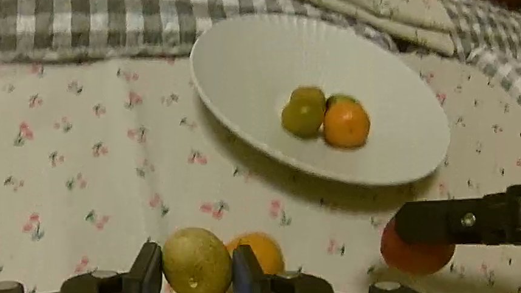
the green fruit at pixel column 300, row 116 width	3 cm
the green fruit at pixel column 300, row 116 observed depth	33 cm
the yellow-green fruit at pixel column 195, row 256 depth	14 cm
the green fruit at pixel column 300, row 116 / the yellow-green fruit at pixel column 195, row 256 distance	21 cm
